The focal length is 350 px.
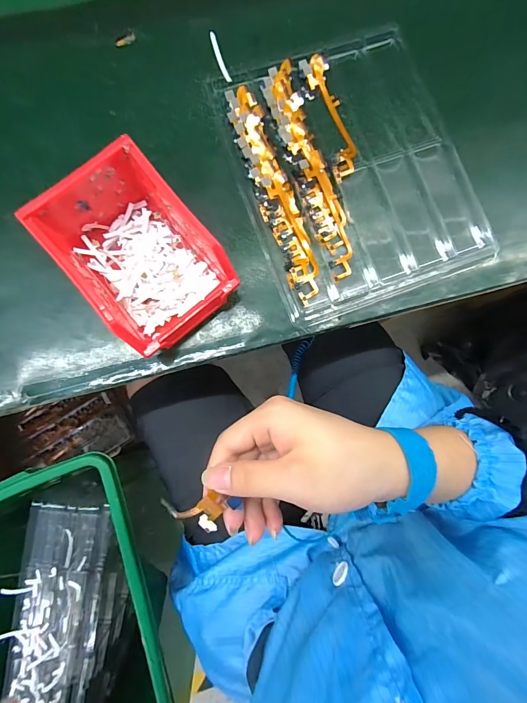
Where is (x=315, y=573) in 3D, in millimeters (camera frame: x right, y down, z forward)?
(47, 199, 318)

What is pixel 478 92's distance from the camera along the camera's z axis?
39.9 cm

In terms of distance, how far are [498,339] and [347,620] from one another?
0.93 metres

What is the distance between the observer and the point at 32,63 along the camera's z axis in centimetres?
36.4

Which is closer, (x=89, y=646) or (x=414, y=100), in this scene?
(x=414, y=100)

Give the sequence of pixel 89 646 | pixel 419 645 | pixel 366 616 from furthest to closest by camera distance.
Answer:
pixel 89 646 → pixel 366 616 → pixel 419 645

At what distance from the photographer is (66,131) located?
358 millimetres

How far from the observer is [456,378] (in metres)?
1.06

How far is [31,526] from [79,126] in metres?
0.49

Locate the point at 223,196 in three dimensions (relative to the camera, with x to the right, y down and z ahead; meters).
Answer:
(-0.040, -0.153, 0.352)

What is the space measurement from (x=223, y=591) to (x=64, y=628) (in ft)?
0.80

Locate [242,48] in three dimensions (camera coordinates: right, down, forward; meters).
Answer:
(-0.022, -0.317, 0.371)

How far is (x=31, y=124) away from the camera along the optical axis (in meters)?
0.35

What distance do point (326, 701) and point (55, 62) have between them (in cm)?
58.5

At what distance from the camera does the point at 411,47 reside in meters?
0.39

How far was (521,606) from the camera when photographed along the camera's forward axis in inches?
7.08

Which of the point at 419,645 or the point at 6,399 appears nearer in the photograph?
the point at 419,645

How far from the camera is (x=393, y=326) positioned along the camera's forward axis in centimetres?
108.2

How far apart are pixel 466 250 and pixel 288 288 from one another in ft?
0.61

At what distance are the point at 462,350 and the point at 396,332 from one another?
0.19m

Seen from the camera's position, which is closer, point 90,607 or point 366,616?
point 366,616

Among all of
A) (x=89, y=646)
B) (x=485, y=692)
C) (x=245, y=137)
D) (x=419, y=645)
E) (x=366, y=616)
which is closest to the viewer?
(x=485, y=692)

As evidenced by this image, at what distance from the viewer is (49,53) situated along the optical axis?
0.37m
